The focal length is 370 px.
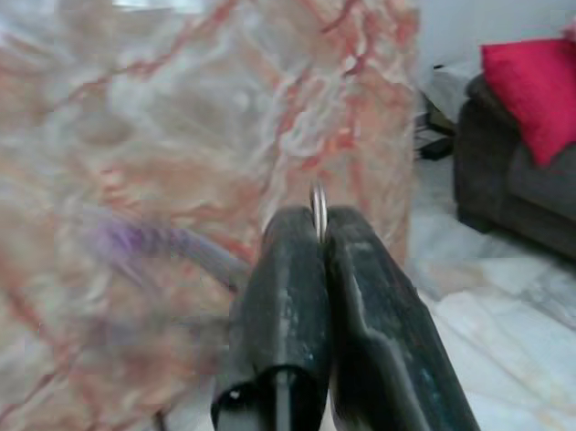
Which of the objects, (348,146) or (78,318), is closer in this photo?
(78,318)

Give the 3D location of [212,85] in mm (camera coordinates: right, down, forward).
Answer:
(-106, -184, 512)

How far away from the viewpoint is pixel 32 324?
50.4cm

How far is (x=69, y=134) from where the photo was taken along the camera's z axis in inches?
17.43

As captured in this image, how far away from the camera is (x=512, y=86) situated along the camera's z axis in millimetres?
1027

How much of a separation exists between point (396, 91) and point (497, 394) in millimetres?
749

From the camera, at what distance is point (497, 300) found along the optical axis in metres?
1.10

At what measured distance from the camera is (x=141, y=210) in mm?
525

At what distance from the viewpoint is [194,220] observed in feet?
1.89

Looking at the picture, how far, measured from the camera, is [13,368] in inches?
20.22

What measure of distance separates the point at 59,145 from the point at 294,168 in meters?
0.35

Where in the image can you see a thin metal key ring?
[317,206]

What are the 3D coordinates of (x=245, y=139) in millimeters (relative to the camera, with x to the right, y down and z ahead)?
(-67, -119, 571)

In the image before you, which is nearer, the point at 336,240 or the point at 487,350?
the point at 336,240

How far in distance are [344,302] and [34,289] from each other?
556mm

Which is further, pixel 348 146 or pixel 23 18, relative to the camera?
pixel 348 146

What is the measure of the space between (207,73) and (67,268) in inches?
12.97

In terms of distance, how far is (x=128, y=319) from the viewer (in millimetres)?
579
